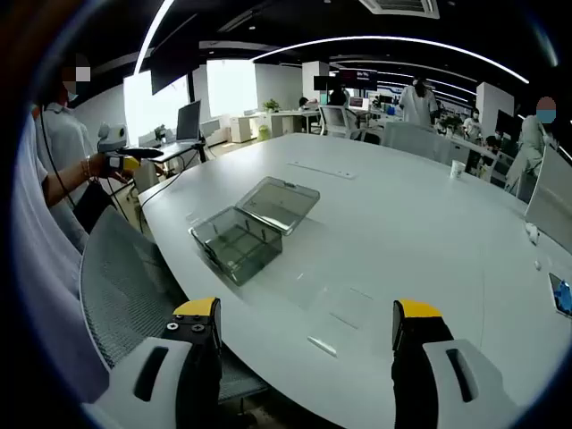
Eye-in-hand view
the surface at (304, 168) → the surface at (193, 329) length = 69.7 centimeters.
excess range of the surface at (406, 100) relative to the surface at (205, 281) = 137.8 centimeters.
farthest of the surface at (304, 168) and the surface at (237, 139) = The surface at (237, 139).
